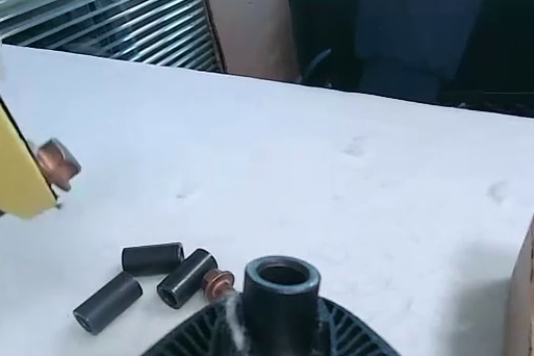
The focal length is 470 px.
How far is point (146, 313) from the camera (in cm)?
26.6
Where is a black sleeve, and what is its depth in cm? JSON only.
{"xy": [280, 295], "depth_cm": 11.4}
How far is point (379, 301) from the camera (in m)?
0.262
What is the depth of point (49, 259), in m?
0.295
